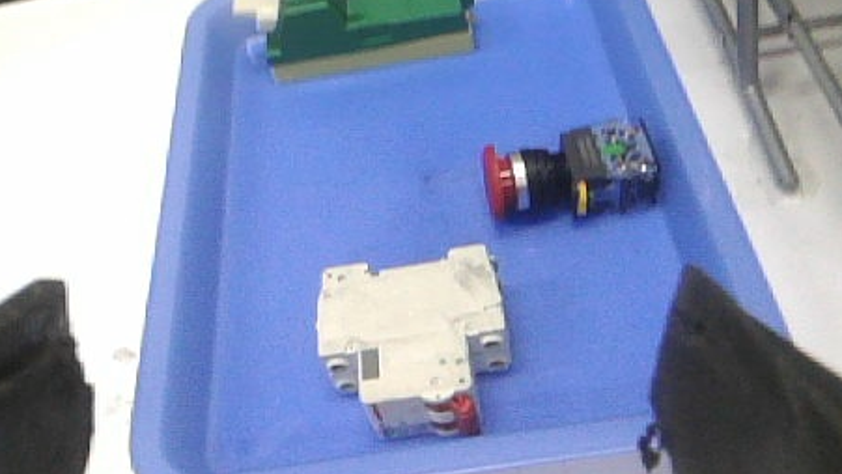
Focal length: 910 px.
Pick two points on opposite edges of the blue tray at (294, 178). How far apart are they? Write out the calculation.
Physical size ≈ 25.7 cm
Opposite edges: (153, 274), (713, 162)
Size in the image = √((713 - 153)² + (274 - 162)²) = 571 px
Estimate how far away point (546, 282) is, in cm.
41.1
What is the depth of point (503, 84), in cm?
50.0
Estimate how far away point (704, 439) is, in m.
0.10
